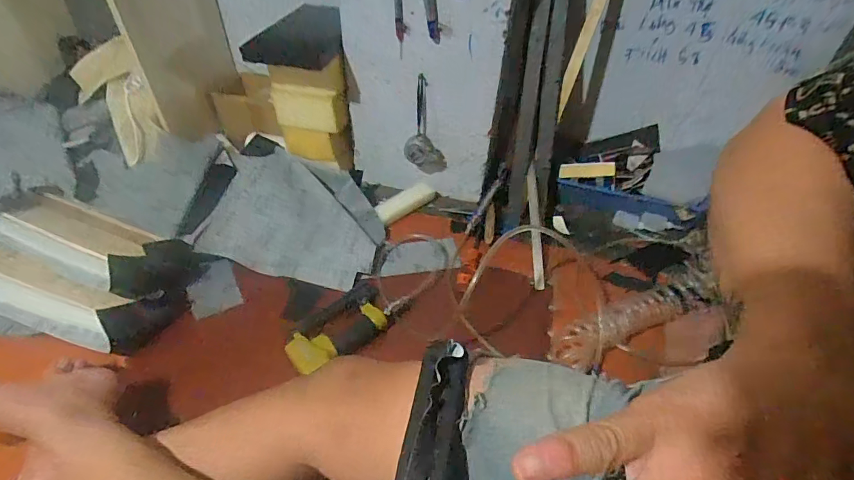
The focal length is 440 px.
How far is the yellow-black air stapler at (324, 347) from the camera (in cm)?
77.3
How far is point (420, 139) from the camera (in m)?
0.926
